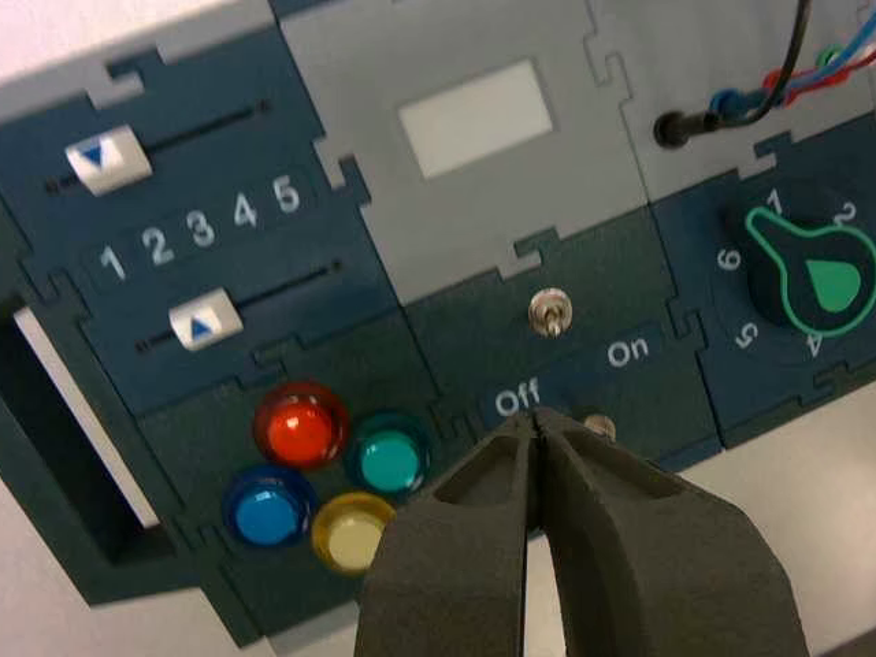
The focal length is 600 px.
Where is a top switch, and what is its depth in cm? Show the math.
Location: (548, 311)
Edges: (550, 288), (550, 337)
Apparent span = 337 - 288 = 49 px
Real span ≈ 1.8 cm
Distance = focal length × real span / apparent span = 600 × 1.8 / 49 = 22.0 cm
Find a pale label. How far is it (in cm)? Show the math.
Location: (477, 118)
Edges: (411, 145), (541, 94)
Apparent span = √((541 - 411)² + (145 - 94)²) = 140 px
Real span ≈ 4.9 cm
Distance = focal length × real span / apparent span = 600 × 4.9 / 140 = 21.0 cm
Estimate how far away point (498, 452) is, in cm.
11.0
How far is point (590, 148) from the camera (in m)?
0.21
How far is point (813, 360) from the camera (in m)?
0.25
